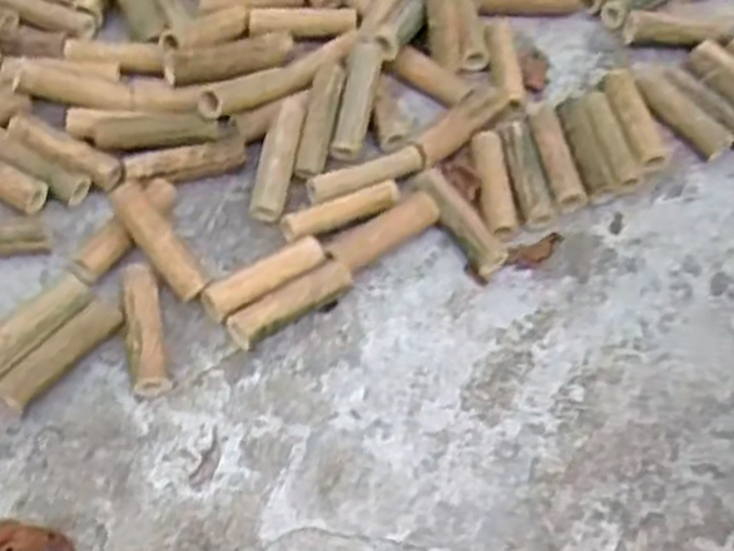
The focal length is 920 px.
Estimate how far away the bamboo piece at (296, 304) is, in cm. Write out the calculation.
Opposite edges: (231, 338), (351, 269)
True size: about 19.4 cm
Size in the image = sqrt((351 - 231)^2 + (338 - 269)^2) = 138 px
Depth = focal length * true size / size in the image = 920 * 19.4 / 138 = 129.3 cm
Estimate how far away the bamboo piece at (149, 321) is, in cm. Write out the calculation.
Opposite edges: (136, 262), (152, 396)
True size: about 18.1 cm
Size in the image = sqrt((152 - 136)^2 + (396 - 262)^2) = 135 px
Depth = focal length * true size / size in the image = 920 * 18.1 / 135 = 123.3 cm
